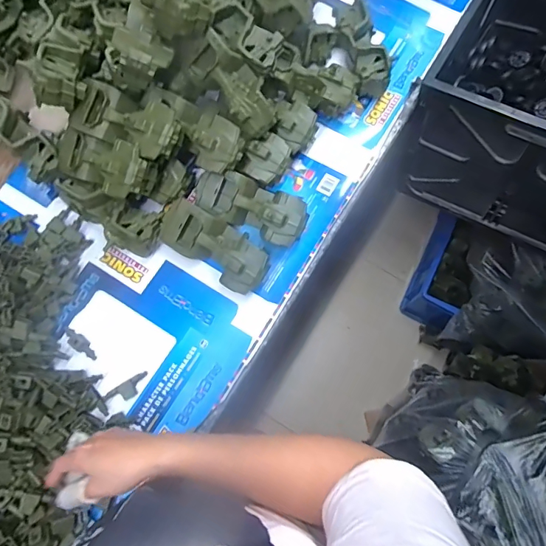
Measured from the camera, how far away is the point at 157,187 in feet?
2.206

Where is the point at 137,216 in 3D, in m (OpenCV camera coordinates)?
(-0.205, -0.086, 0.652)

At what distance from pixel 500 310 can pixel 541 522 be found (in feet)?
1.506

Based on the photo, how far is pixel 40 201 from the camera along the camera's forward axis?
2.372 ft

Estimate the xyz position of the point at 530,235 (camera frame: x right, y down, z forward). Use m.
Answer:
(0.528, -0.078, 0.882)

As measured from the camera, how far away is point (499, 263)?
102.1cm

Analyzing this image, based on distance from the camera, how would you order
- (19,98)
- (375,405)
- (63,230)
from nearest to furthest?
1. (63,230)
2. (19,98)
3. (375,405)

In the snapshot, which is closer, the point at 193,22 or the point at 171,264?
the point at 193,22

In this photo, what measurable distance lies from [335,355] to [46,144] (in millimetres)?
1068

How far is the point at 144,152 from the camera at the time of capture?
0.595 m

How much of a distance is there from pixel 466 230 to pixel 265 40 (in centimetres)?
85.0

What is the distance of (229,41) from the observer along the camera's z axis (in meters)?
0.646

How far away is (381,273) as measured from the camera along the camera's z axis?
1.454 m

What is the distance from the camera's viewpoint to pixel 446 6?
0.867m

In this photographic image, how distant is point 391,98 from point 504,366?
0.705m

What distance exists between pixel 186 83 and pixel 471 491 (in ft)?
2.722

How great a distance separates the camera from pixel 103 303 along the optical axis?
2.208 feet

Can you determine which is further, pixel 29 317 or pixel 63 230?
pixel 63 230

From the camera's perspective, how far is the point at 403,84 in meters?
0.803

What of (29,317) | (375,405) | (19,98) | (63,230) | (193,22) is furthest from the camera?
(375,405)

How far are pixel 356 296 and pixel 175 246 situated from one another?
915mm

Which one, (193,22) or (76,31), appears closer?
(193,22)

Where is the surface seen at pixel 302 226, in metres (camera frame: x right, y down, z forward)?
(0.045, -0.072, 0.657)
